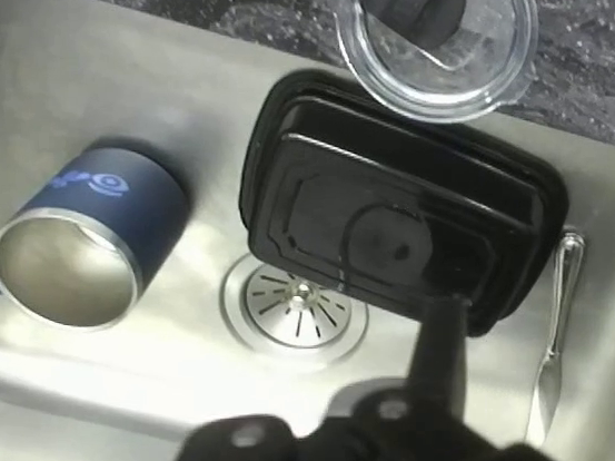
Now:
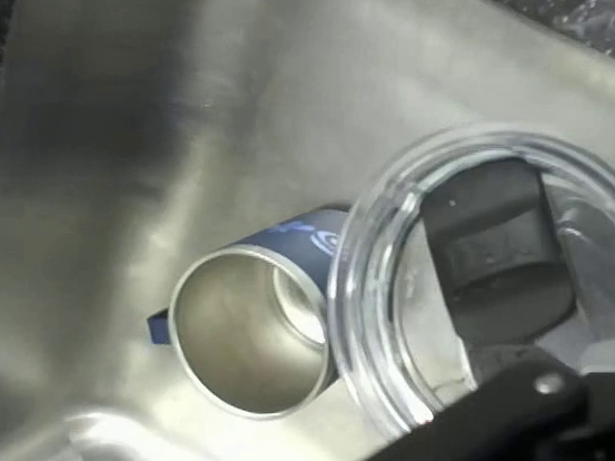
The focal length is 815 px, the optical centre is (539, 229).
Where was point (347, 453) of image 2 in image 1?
[183, 327]
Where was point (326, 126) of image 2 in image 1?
[69, 84]
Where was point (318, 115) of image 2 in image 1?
[58, 76]
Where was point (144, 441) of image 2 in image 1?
[7, 362]
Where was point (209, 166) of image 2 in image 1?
out of view
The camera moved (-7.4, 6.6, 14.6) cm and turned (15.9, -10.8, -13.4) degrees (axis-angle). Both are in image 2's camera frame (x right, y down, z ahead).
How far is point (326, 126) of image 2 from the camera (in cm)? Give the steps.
Match in image 1: (69, 84)
Lens distortion: small
Without the rotation = (69, 84) rotated by (-15.9, 10.8, 13.4) degrees = (279, 236)
Parallax in y = 236 - 126 = 110 px
Pixels from centre = 236 - 229 = 7 px
Depth = (focal length × move down - pixels from centre × move ahead) / parallax = (815 × 6.6 - 7 × 14.6) / 110 = (5379 - 102.2) / 110 = 5276.8 / 110 = 48.0 cm
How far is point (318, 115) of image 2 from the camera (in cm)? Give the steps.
Match in image 1: (58, 76)
Lens distortion: small
Without the rotation = (58, 76) rotated by (-15.9, 10.8, 13.4) degrees = (273, 227)
Parallax in y = 227 - 115 = 112 px
Pixels from centre = 227 - 229 = -2 px
Depth = (focal length × move down - pixels from centre × move ahead) / parallax = (815 × 6.6 - (-2) × 14.6) / 112 = (5379 - (-29.2)) / 112 = 5408.2 / 112 = 48.3 cm
